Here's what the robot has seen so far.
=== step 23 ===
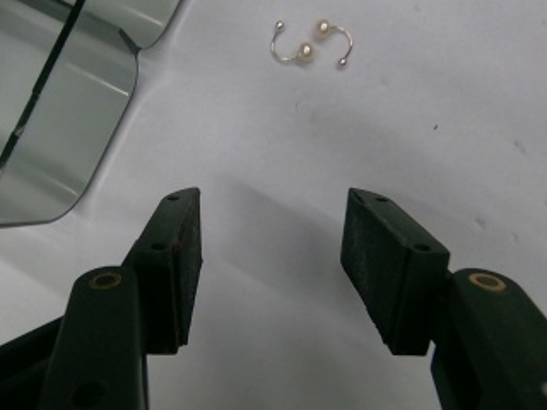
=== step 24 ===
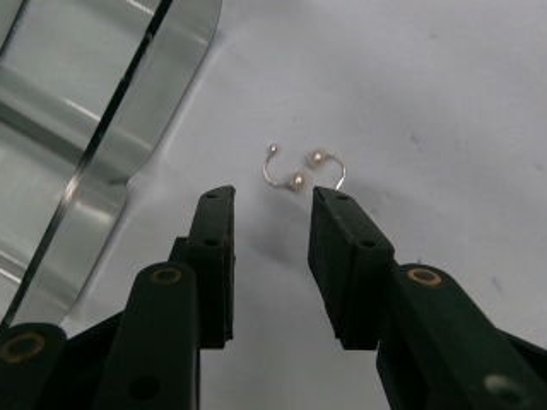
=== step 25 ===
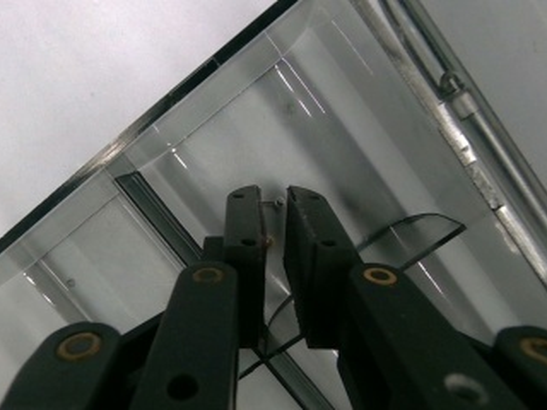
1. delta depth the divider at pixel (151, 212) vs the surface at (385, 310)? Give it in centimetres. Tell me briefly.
5.3 cm more distance.
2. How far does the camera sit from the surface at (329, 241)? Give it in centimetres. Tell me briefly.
About 7.7 cm.
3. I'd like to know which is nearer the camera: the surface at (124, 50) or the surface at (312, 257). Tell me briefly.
The surface at (312, 257), by the look of it.
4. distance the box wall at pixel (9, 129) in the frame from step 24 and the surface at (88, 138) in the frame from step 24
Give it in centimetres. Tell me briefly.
They're about 2.8 cm apart.
